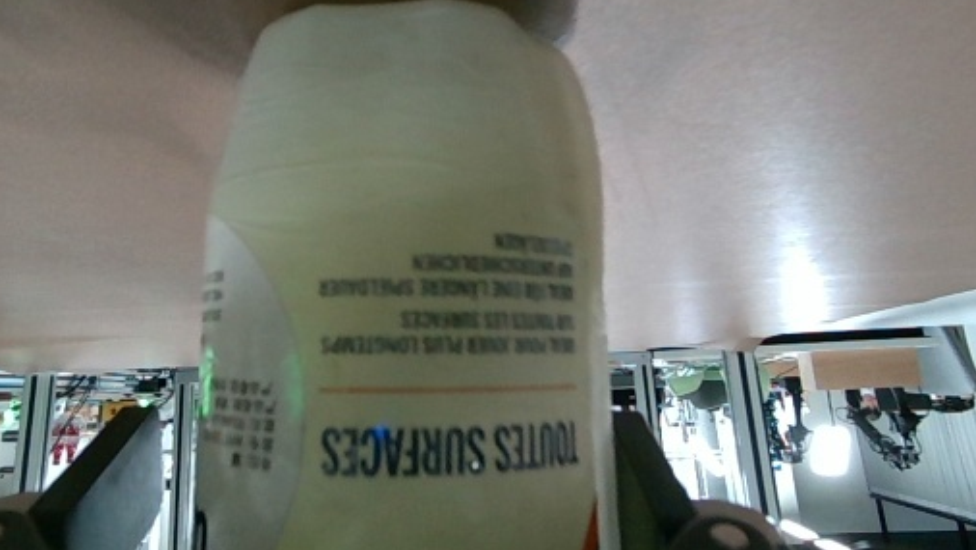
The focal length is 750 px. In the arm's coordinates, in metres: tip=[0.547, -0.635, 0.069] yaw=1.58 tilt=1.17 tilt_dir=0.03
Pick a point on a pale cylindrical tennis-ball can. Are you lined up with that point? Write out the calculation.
Pale cylindrical tennis-ball can: at (402, 317)
Spot straight below the gripper: (370, 114)
Offset right in the picture ≈ 0.009 m
Offset up in the picture ≈ 0.064 m (measured parallel to the ground, though from here the point appears below the landing spot)
Picture right, in the arm's axes = (cos(yaw), sin(yaw)) = (cos(1.58), sin(1.58)) = (-0.009, 1.000)
Picture up, in the arm's axes = (-sin(yaw), cos(yaw)) = (-1.000, -0.009)
Move = offset right · picture right + offset up · picture up = 0.009 · (-0.009, 1.000) + 0.064 · (-1.000, -0.009) = (-0.064, 0.008) m
Goal = tip + move = (0.547, -0.635) + (-0.064, 0.008) = (0.483, -0.627) m
Distance to move = √((-0.064)² + 0.008²) = 0.064 m
Lined up (within 0.02 m)? 0.064 ≥ 0.02, so no
